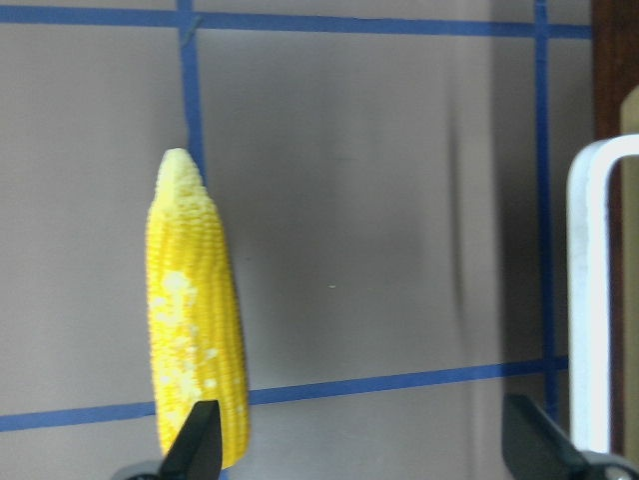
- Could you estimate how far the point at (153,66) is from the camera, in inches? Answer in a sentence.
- The z-distance from the camera to the point at (153,66) is 10.7 in.
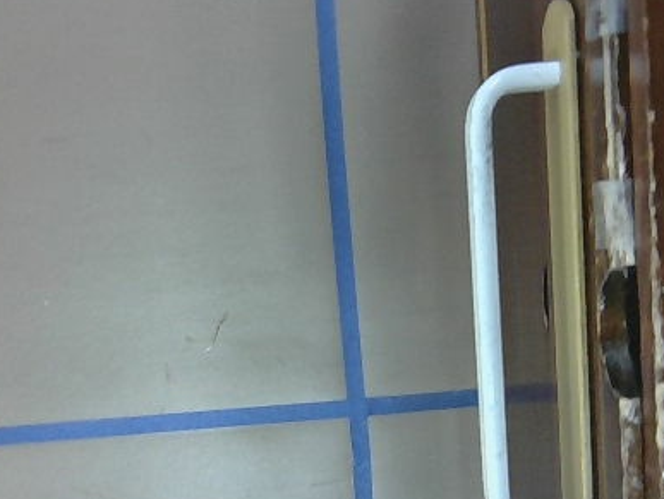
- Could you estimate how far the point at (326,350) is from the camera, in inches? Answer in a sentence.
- The z-distance from the camera to the point at (326,350) is 16.8 in.
